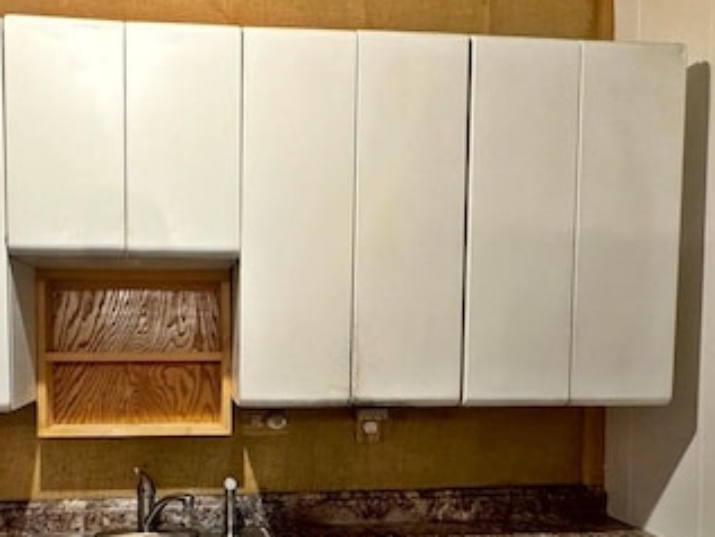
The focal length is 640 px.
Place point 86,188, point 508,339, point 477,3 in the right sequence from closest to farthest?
point 86,188 < point 508,339 < point 477,3

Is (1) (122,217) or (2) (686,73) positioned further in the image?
(2) (686,73)

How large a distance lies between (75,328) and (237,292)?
0.48 meters

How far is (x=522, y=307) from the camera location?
1.53 metres

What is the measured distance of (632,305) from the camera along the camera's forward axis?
160cm

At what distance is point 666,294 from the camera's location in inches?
63.7

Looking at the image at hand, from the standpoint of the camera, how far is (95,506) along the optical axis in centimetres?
148

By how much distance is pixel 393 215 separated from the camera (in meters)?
1.47

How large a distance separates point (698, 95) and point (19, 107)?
4.99 ft

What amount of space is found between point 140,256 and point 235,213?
0.23m

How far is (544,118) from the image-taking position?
1586 mm

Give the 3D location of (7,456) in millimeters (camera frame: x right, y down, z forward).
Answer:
(-893, 477, 1442)

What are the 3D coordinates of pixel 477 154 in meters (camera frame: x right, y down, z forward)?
(0.24, -0.23, 1.53)

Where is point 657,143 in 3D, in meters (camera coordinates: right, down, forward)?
(0.63, -0.25, 1.64)

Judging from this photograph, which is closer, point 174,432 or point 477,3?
point 174,432

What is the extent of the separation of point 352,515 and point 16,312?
1.02 m

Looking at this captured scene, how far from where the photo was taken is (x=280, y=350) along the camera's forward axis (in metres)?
1.37

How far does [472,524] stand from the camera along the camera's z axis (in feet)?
5.73

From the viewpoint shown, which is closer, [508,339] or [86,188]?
[86,188]

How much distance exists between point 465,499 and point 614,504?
411 mm

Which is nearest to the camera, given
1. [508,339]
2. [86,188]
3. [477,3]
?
[86,188]

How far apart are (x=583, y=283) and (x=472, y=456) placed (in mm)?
570

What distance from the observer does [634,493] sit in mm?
1796
